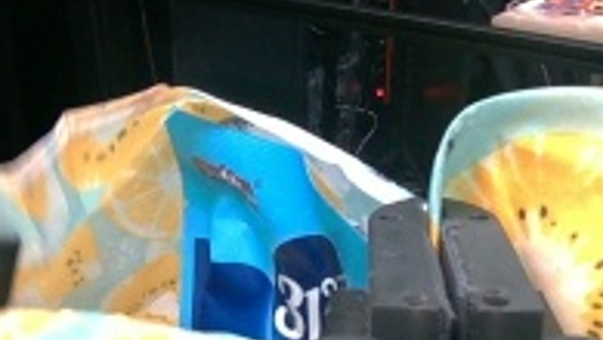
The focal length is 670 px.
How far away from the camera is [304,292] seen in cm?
21.4

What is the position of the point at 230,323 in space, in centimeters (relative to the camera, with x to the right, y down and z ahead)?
(-2.6, 5.7, 24.9)

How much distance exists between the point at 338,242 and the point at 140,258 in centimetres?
9.0

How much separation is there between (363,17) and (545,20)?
32.1 centimetres

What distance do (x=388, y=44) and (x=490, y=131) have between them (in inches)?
79.47

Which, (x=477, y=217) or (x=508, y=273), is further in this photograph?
(x=477, y=217)

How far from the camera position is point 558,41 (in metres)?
1.032

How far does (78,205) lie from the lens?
24.0 centimetres

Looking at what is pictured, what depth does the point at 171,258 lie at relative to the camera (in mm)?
260

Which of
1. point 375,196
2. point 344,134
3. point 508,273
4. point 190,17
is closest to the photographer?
point 508,273

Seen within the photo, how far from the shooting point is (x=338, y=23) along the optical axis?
1212 mm

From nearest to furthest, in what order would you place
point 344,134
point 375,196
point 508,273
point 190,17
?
1. point 508,273
2. point 375,196
3. point 190,17
4. point 344,134

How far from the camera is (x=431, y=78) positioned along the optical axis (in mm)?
1916

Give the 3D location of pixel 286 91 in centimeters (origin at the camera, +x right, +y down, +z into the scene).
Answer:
(-3.3, -19.3, 168.9)

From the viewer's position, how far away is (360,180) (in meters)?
0.189

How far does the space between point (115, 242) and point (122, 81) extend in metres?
1.405

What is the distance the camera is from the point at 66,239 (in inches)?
9.36

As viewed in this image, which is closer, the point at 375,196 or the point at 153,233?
the point at 375,196

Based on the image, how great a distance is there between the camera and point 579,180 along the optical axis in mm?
121

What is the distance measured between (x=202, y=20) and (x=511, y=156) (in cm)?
153.3

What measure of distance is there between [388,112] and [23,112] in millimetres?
1072

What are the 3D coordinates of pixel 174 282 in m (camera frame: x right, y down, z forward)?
(-0.048, 0.044, 0.262)

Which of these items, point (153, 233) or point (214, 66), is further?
point (214, 66)
